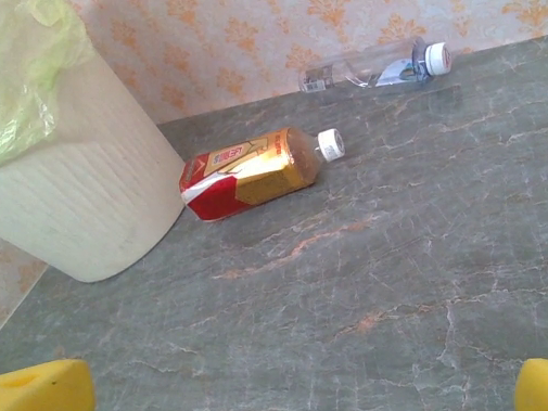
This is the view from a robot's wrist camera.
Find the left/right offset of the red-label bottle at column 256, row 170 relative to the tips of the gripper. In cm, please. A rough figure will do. 5 cm left
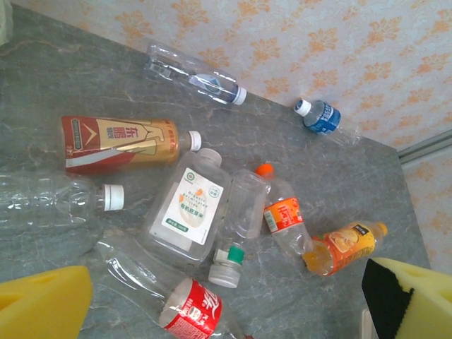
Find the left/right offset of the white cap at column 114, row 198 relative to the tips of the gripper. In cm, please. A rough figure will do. 13 cm left
